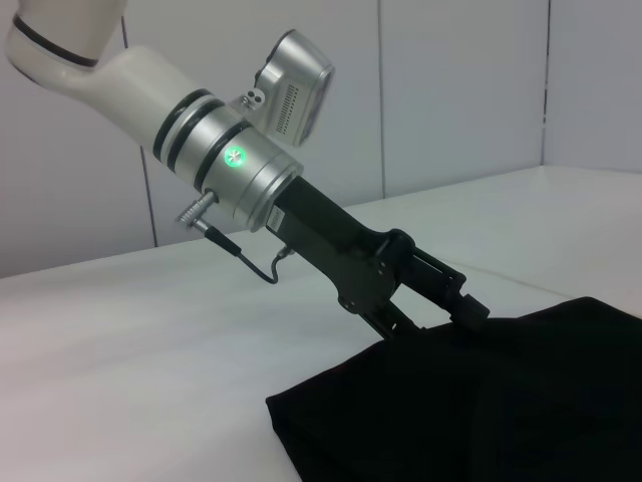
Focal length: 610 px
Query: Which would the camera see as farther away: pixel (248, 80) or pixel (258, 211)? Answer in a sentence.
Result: Looking at pixel (248, 80) and pixel (258, 211), the one further back is pixel (248, 80).
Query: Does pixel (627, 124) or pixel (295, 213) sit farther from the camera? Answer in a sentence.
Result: As for pixel (627, 124) and pixel (295, 213), the farther away is pixel (627, 124).
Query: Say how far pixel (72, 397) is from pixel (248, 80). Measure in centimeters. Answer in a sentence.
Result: The real-world distance between pixel (72, 397) and pixel (248, 80) is approximately 57.0 cm.
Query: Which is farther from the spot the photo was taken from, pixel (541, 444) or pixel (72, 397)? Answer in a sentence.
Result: Ranking pixel (541, 444) and pixel (72, 397) by depth, the farther comes out as pixel (72, 397).
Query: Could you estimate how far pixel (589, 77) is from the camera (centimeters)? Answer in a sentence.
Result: Seen from the camera, pixel (589, 77) lies at a depth of 113.3 cm.
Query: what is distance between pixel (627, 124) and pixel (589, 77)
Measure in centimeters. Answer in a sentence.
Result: The real-world distance between pixel (627, 124) and pixel (589, 77) is approximately 11.2 cm.
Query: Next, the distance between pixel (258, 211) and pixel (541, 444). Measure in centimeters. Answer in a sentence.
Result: Measured point to point, pixel (258, 211) and pixel (541, 444) are 22.6 cm apart.
